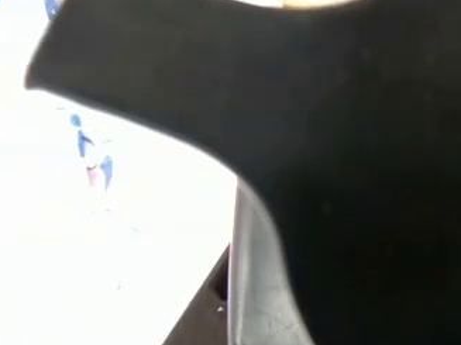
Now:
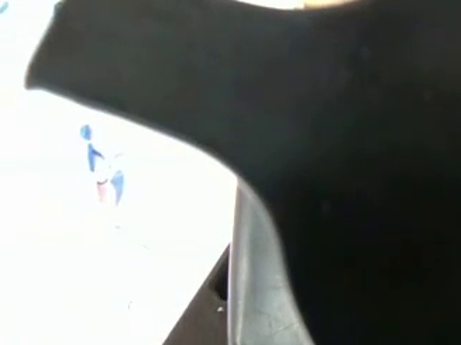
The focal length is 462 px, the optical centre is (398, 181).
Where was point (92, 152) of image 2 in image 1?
[82, 139]
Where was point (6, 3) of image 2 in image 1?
out of view
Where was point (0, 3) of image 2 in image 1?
out of view
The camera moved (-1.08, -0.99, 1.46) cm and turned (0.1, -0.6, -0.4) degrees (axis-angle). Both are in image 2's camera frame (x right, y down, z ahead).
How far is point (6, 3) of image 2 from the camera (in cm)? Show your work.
Match in image 1: out of view, so can't triangulate
Depth ≈ 23.6 cm
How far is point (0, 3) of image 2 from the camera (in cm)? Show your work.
Match in image 1: out of view, so can't triangulate
Depth ≈ 23.6 cm
